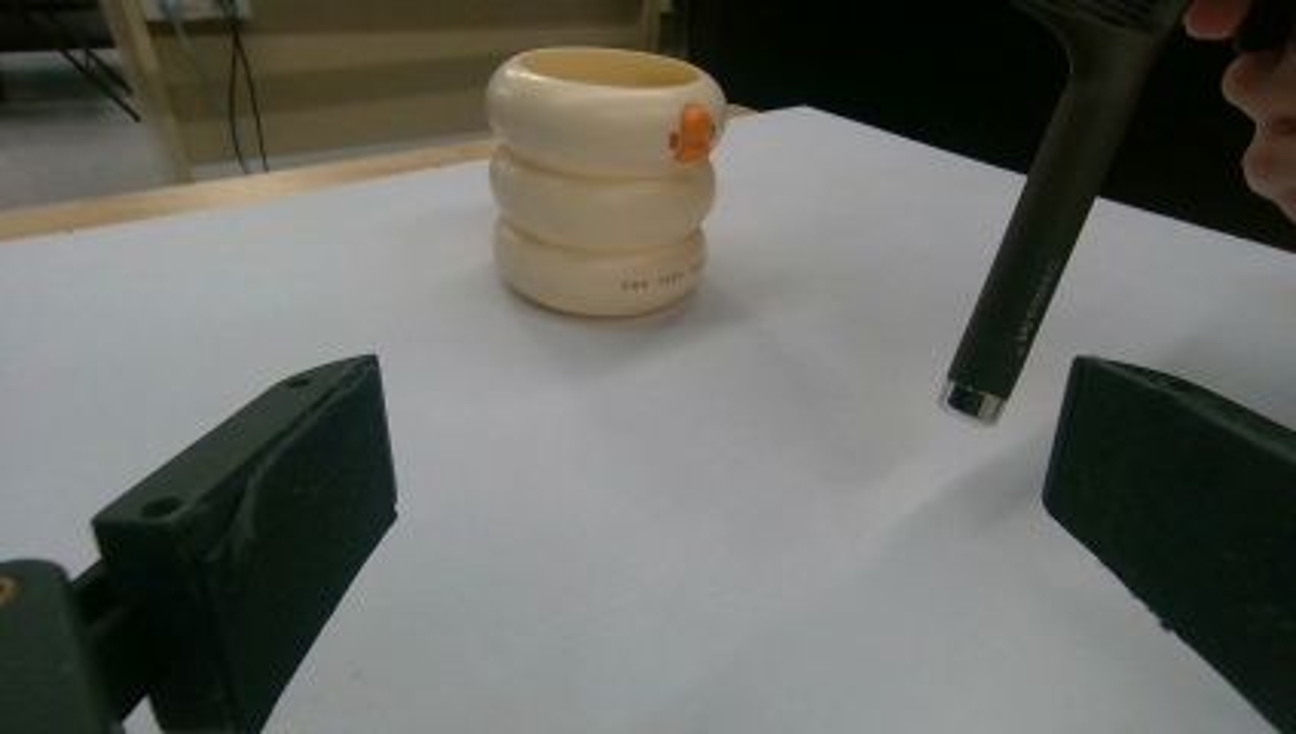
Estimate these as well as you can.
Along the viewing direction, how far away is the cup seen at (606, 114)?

9.8 inches

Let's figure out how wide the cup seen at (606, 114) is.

3.8 inches

